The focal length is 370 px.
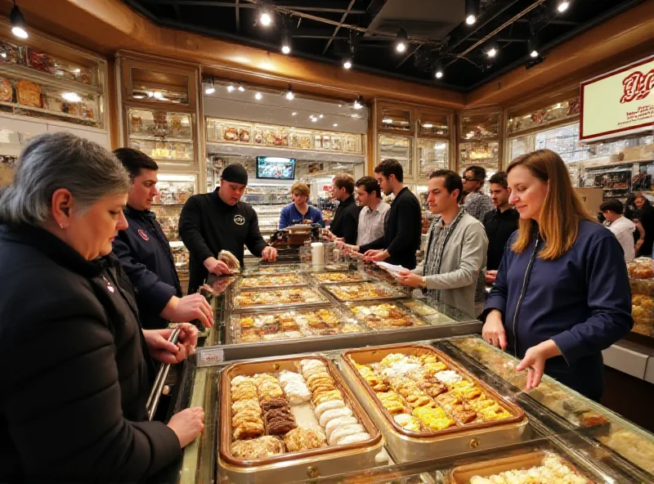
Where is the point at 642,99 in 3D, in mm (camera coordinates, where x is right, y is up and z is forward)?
(4156, 1881, 4824)

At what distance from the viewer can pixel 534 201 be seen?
1684 mm

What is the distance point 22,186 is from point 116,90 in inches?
228

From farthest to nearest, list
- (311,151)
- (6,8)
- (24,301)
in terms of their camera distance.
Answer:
1. (311,151)
2. (6,8)
3. (24,301)

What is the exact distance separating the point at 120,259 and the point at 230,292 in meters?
0.73

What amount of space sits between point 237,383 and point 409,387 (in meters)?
0.65

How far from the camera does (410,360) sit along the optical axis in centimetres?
159

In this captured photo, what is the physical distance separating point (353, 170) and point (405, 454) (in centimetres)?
749

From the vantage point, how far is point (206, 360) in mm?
1509

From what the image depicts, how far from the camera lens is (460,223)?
2.61m

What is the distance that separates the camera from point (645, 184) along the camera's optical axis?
566 cm

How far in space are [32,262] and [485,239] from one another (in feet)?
8.09

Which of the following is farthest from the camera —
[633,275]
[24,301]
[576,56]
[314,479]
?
[576,56]

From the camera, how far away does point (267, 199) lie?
7.54 metres

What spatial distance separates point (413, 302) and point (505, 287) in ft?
1.75

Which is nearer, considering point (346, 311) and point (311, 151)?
point (346, 311)

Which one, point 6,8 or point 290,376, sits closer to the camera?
point 290,376

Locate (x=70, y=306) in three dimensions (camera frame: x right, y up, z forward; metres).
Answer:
(-0.51, -0.13, 0.72)

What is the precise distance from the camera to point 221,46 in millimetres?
5797

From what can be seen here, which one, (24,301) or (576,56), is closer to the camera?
(24,301)

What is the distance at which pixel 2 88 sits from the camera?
14.5 ft

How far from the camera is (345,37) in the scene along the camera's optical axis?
238 inches

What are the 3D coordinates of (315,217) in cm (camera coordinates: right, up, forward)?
(-19, 39, 575)
